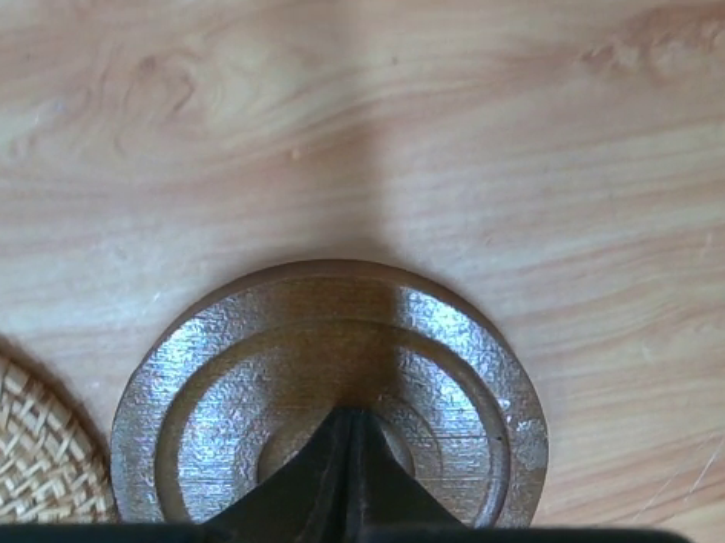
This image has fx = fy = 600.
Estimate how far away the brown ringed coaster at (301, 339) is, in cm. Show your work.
Physical size ~ 9.9 cm
Opposite edges: (125, 389), (535, 395)
Size in pixels = sqrt((535 - 125)**2 + (395 - 389)**2) = 410 px
Distance = focal length * physical size / size in pixels = 600 * 9.9 / 410 = 14.5 cm
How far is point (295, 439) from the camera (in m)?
0.151
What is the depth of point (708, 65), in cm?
12.6
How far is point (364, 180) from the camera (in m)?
0.131
